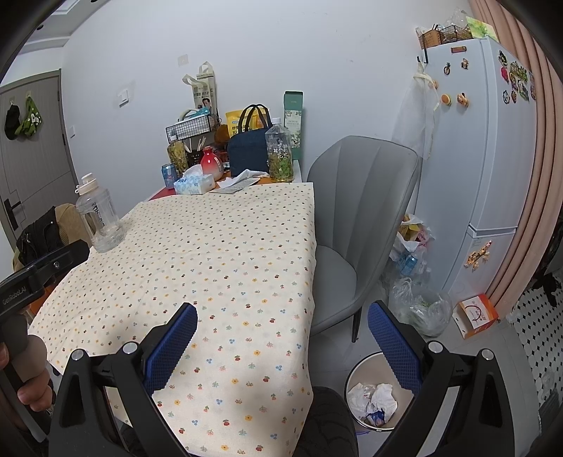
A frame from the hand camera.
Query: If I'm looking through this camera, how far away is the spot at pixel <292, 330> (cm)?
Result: 27.3 cm.
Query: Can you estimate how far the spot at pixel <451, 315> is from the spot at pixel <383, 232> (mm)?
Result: 621 mm.
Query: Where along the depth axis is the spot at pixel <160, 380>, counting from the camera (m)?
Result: 0.061 m.
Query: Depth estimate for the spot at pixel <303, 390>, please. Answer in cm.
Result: 21.9 cm.
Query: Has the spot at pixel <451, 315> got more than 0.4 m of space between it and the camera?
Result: Yes.
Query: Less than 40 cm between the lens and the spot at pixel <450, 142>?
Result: No.
